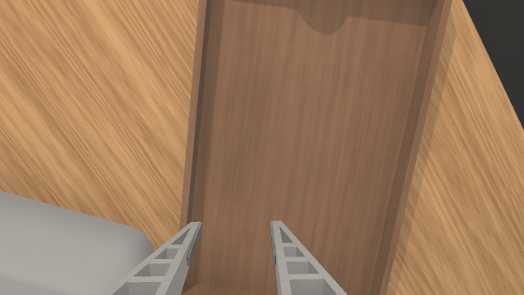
Prompt: Is the tray at 305,135 sitting left or right of the fingertips?
Response: From what I can see, right.

Prompt: Sideways move to line up with the surface at 92,164, please. Give it in metres.
Response: Something like 0.118m left.

Prompt: Need the left-right offset of the surface at 441,260 wrt the fingertips. Give it in metres.
Response: Something like 0.159m right.

Prompt: How far must the end effector travel sideways and vertically to aim directly at the surface at 481,68 (metres)?
Response: That's 0.173m right and 0.072m up.

Prompt: Determine, in the wrist camera frame, whether the TCP must shift up or down to point straight at the tray at 305,135.
Response: Up, in its own frame.

Prompt: Along the tool's pointing axis, how far past the tip is the tray at 305,135 (metres)?
Response: Approx. 0.101m.

